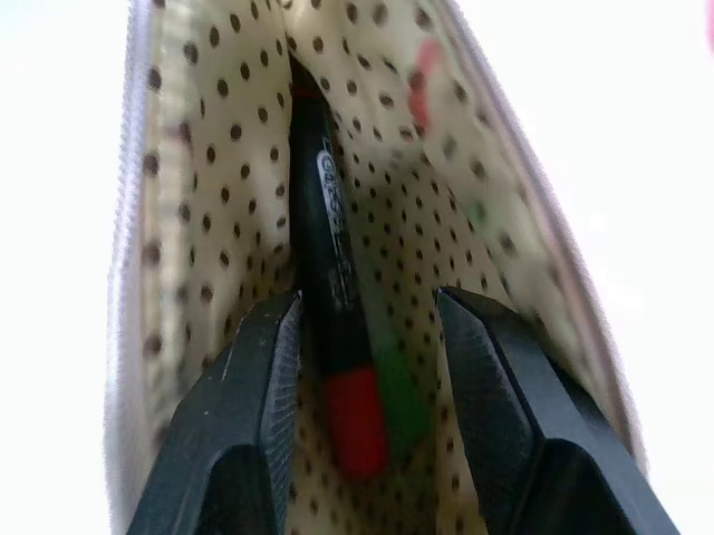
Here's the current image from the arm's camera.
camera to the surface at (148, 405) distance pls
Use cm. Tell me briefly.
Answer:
Looking through the camera, the surface at (148, 405) is about 7.0 cm away.
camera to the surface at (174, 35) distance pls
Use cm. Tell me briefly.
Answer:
Looking through the camera, the surface at (174, 35) is about 7.6 cm away.
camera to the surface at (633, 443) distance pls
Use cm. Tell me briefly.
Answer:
Looking through the camera, the surface at (633, 443) is about 6.3 cm away.
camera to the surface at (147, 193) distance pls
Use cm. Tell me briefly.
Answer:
Looking through the camera, the surface at (147, 193) is about 7.4 cm away.
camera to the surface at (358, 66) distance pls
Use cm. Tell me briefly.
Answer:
Looking through the camera, the surface at (358, 66) is about 11.1 cm away.
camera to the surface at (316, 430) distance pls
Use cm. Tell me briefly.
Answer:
Looking through the camera, the surface at (316, 430) is about 13.2 cm away.
